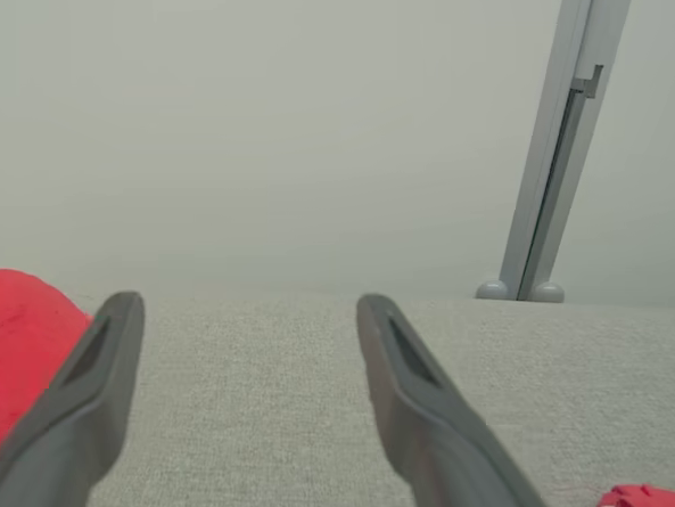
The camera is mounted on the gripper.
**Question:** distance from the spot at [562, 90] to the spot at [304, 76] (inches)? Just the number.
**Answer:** 11.2

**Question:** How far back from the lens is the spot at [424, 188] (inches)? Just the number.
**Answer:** 27.1

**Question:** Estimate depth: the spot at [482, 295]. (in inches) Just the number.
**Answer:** 29.6

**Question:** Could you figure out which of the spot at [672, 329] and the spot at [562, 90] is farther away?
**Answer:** spot at [562, 90]

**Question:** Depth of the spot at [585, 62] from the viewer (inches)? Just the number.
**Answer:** 25.2

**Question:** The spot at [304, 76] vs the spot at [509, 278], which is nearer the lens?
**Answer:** spot at [304, 76]

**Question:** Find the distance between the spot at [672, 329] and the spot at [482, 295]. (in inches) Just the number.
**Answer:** 13.4

